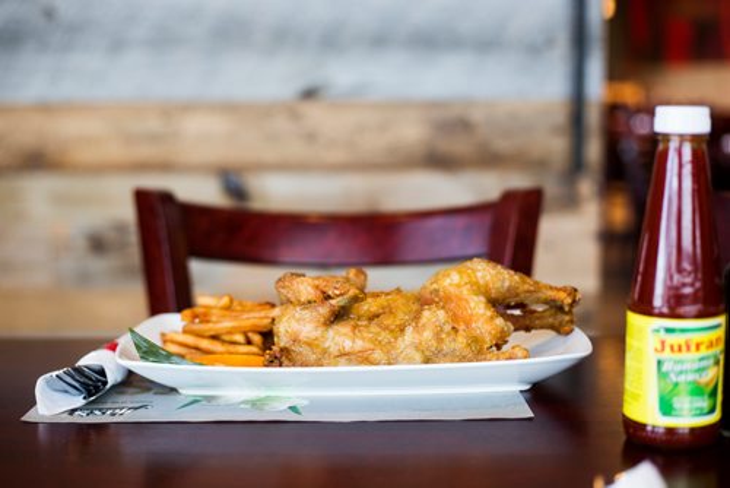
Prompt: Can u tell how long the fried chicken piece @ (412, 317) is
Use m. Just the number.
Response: 0.218

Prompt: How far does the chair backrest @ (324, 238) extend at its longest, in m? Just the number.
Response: 0.427

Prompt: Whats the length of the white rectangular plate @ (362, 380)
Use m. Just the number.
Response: 0.343

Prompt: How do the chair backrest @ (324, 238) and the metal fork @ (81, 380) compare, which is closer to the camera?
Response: metal fork

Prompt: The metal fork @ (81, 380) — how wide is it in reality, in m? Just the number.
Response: 0.025

